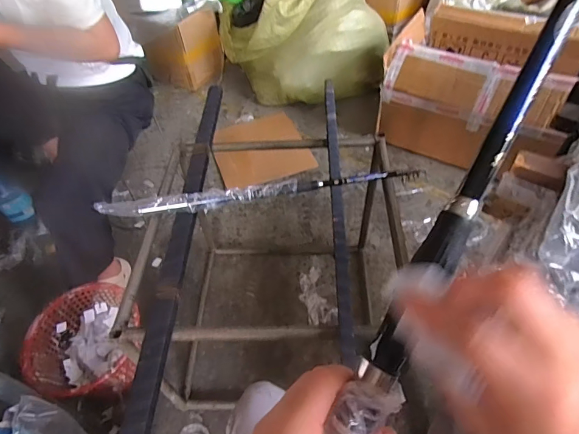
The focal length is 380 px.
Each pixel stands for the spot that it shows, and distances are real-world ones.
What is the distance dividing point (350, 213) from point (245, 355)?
0.632 meters

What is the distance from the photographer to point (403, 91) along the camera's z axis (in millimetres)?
1444

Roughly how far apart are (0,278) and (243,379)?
0.948 meters

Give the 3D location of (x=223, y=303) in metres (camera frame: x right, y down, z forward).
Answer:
(-0.212, 0.275, 1.221)

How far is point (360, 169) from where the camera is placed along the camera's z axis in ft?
5.162

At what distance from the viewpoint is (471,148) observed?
4.603ft

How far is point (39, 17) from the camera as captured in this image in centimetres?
82.7

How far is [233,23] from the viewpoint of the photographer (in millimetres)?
1815

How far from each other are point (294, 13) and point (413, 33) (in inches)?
19.66

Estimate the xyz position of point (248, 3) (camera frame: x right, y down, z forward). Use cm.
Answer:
(-18.5, -95.2, 171.2)

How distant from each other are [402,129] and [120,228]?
1.139 m

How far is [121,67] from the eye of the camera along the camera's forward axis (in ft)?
3.363

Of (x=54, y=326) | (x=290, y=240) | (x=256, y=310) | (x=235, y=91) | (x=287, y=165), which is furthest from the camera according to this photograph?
(x=235, y=91)

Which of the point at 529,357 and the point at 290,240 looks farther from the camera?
the point at 290,240

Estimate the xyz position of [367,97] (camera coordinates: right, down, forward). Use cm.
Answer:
(36.9, -56.9, 184.8)

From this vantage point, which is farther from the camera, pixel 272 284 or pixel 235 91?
pixel 235 91

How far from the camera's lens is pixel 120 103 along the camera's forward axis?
1.026 meters

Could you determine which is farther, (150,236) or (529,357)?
(150,236)

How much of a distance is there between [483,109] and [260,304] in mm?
994

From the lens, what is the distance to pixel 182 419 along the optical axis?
1034mm

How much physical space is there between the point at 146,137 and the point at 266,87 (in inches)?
23.71

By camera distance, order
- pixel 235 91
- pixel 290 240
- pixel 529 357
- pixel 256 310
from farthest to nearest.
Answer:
pixel 235 91, pixel 290 240, pixel 256 310, pixel 529 357

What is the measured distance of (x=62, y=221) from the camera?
0.926 metres
